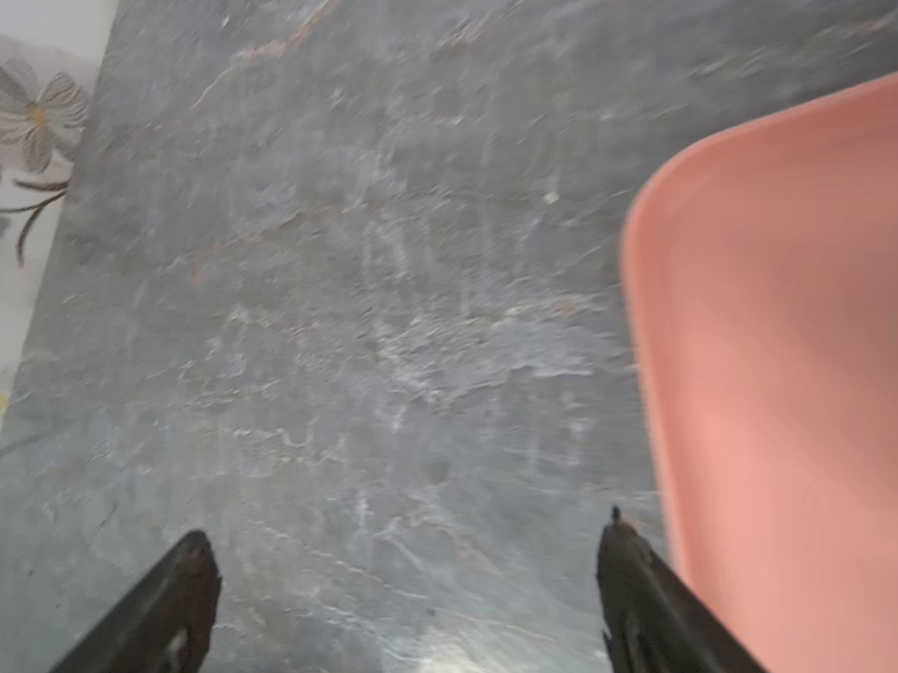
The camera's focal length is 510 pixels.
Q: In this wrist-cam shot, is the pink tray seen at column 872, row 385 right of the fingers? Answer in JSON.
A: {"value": true}
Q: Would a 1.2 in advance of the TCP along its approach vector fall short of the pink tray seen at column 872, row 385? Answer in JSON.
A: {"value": true}
